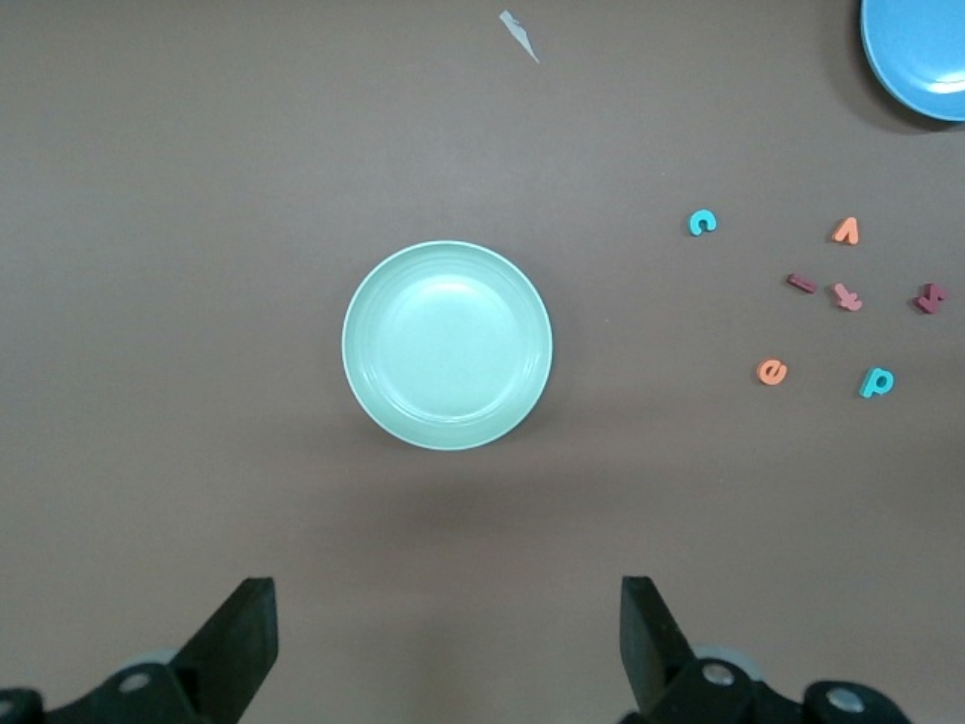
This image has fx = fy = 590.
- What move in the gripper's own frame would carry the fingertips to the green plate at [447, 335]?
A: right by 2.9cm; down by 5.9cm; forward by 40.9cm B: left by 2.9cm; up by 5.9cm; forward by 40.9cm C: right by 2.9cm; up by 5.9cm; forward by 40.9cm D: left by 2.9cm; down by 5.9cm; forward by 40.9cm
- B
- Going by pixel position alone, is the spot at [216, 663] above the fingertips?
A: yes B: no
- B
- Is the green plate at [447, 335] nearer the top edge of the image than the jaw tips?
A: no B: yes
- B
